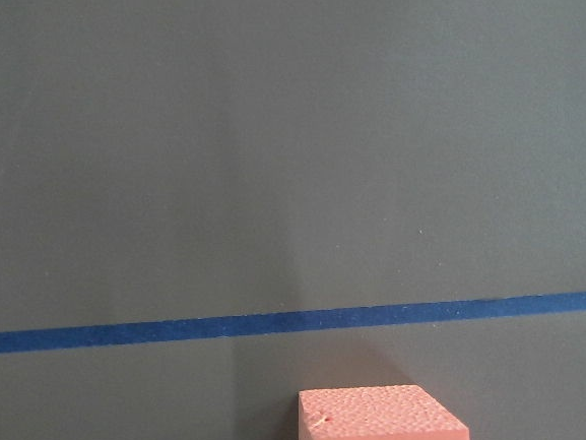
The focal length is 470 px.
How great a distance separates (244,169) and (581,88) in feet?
0.621

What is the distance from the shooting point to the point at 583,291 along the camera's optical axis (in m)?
0.246

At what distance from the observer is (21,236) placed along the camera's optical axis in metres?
0.229

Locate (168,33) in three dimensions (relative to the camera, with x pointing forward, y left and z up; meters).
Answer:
(0.242, 0.063, 0.095)

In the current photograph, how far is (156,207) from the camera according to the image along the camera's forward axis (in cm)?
23.5

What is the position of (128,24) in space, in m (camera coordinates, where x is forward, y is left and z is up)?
(0.241, 0.083, 0.099)

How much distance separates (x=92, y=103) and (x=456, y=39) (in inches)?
7.55

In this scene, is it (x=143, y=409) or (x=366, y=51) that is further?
(x=366, y=51)

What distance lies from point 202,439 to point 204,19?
0.209 m

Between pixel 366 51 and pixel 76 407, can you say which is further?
pixel 366 51

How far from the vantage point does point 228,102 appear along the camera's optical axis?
24.1cm

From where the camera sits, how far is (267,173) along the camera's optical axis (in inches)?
9.44

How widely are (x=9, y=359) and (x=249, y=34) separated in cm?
19.7

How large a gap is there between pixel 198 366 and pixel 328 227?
9.3cm

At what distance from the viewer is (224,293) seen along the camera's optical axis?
9.19 inches

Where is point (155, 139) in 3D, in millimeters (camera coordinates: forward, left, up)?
(237, 68, 40)

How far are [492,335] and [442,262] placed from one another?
1.79 inches

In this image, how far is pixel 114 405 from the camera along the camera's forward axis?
22.5cm

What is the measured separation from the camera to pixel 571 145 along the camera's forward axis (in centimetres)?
25.2

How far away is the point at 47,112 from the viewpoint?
0.235 metres
